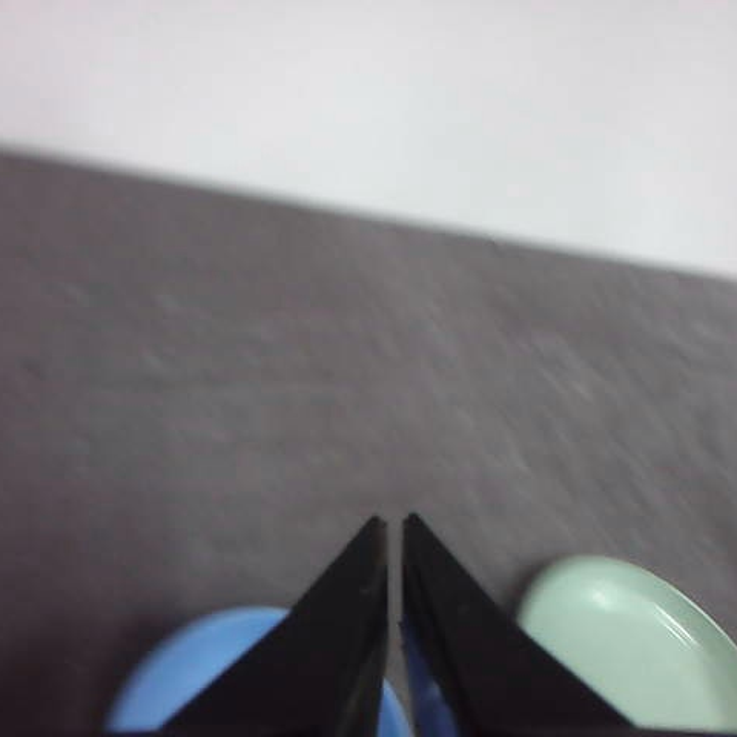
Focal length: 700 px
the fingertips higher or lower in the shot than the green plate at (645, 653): Higher.
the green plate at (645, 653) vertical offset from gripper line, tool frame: 289 mm down.
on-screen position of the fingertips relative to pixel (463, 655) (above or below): Above.
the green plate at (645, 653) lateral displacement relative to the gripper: 175 mm right.
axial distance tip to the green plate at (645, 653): 287 mm.
